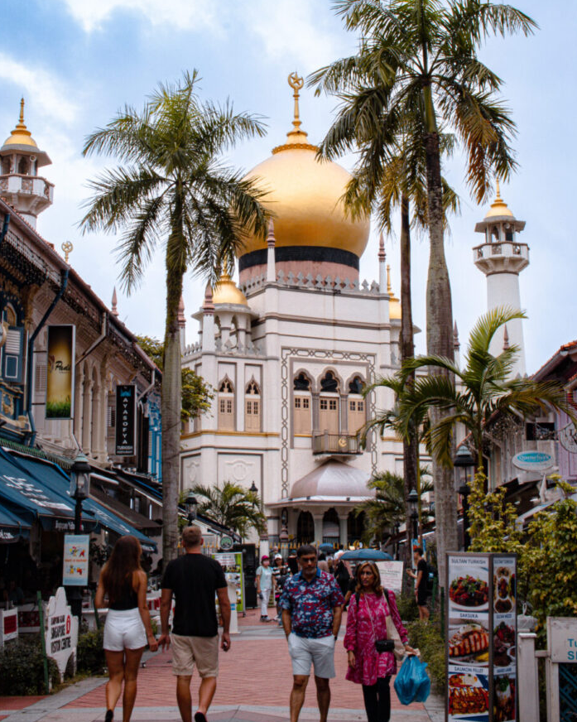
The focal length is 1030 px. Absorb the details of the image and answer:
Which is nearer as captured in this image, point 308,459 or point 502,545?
point 502,545

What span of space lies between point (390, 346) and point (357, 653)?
46425 millimetres

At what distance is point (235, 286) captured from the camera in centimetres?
5405

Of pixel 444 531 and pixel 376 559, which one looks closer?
pixel 444 531

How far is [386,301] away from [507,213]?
10308 millimetres

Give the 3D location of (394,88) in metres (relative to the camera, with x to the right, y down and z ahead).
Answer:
(1.75, -4.50, 16.91)

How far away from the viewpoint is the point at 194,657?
853 cm

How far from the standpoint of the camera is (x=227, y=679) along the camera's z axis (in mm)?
13387

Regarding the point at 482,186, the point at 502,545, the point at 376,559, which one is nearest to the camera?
the point at 502,545

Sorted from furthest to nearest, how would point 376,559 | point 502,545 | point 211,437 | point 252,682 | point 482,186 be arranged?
point 211,437, point 376,559, point 482,186, point 252,682, point 502,545

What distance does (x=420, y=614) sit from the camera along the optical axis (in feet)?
57.9

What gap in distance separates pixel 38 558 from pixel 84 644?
29.0 feet

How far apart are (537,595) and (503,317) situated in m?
8.00

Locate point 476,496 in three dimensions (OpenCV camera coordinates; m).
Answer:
(2.12, 1.53, 11.60)

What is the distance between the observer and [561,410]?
49.9 feet

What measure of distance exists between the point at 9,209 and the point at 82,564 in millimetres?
6475

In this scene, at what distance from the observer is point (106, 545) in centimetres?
2448

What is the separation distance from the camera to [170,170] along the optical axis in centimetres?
1956

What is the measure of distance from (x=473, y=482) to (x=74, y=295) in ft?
42.3

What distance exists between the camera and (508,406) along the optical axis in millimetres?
15647

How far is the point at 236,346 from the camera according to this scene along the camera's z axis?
52507mm

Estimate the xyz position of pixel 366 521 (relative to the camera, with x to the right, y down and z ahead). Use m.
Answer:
(3.55, 7.31, 46.94)
